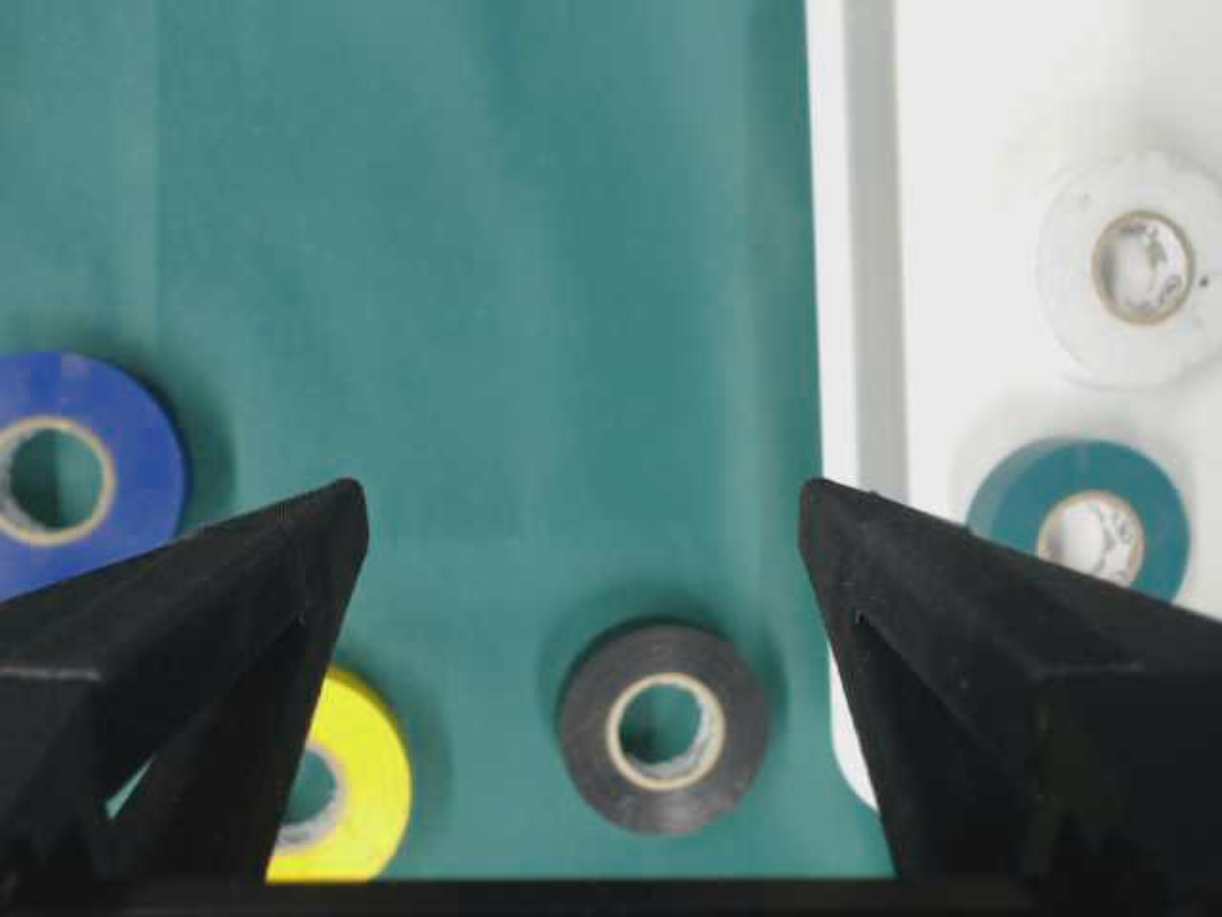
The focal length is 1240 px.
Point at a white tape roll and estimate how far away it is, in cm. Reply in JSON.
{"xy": [1137, 268], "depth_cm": 41.4}
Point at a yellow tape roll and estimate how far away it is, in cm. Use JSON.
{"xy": [346, 805], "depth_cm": 37.1}
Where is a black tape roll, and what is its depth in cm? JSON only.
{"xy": [667, 726], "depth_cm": 40.2}
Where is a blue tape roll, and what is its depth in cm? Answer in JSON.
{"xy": [86, 476], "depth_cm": 36.8}
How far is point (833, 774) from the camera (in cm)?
41.1
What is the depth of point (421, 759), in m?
0.390
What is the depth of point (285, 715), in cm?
12.7
